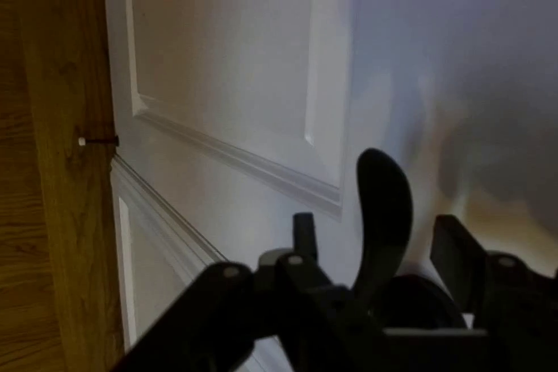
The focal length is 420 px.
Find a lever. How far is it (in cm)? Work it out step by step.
Pixel: (384, 209)
Edges: (363, 228), (411, 230)
Apparent size = √((411 - 363)² + (230 - 228)²) = 48 px
Physical size ≈ 2.1 cm
Distance from the camera = focal length · physical size / apparent size = 420 · 2.1 / 48 = 18.4 cm
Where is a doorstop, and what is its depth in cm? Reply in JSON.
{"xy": [97, 141], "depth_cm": 106.2}
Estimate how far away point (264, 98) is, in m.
0.360
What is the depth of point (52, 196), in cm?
104.1
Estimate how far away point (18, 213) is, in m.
1.005
